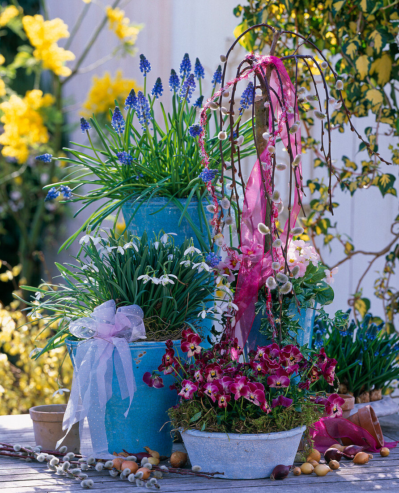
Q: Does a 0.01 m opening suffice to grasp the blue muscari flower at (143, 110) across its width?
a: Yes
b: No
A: b: No
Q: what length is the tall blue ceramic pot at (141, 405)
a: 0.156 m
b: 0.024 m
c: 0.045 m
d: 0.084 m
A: a: 0.156 m
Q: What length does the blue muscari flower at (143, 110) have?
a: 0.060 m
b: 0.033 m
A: a: 0.060 m
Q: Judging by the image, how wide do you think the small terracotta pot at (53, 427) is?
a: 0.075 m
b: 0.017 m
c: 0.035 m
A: a: 0.075 m
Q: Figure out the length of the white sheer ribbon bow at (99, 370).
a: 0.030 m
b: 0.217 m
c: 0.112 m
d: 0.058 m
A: b: 0.217 m
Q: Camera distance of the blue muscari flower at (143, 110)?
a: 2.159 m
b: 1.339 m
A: b: 1.339 m
